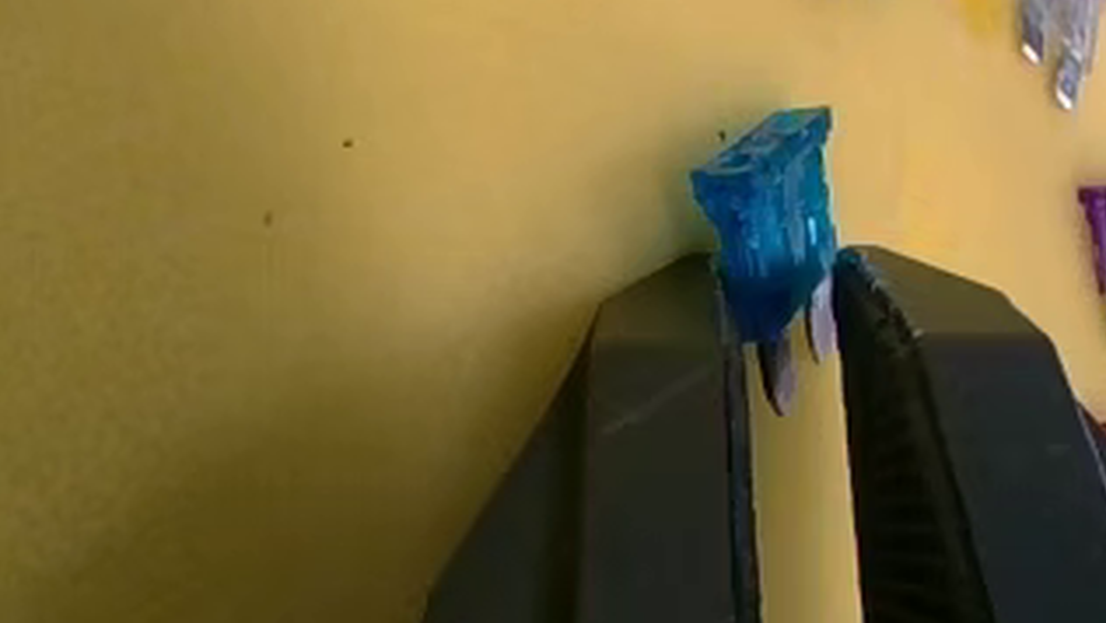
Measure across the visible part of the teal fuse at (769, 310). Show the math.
Actual span ≈ 2.1 cm
Endpoints: (759, 125), (775, 412)
Apparent span = sqrt((775 - 759)^2 + (412 - 125)^2) = 287 px
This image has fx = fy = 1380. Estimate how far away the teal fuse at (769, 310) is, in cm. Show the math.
Depth = focal length * actual span / apparent span = 1380 * 2.1 / 287 = 10.1 cm
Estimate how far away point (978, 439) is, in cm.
7.1
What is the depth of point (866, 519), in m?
0.09
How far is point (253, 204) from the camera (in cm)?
7.1
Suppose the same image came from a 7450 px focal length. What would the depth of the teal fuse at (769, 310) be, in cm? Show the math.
Depth = focal length * actual span / apparent span = 7450 * 2.1 / 287 = 54.5 cm
